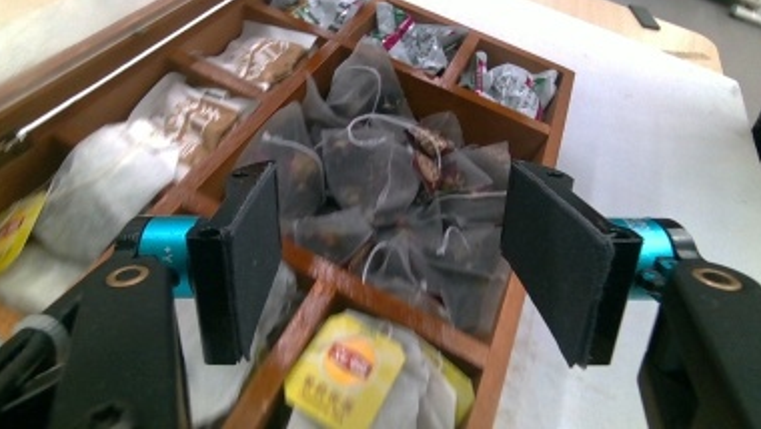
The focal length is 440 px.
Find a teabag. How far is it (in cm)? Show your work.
Position in the image: (119, 165)
Endpoints: (45, 245), (156, 130)
Size in pixels = √((156 - 45)² + (245 - 130)²) = 160 px
Actual size ≈ 5.6 cm
Distance from the camera = focal length × actual size / size in pixels = 440 × 5.6 / 160 = 15.4 cm
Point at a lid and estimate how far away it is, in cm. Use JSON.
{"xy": [41, 13], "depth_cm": 29.8}
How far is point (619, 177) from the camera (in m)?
0.28
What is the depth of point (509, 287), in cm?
15.8
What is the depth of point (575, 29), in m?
0.40
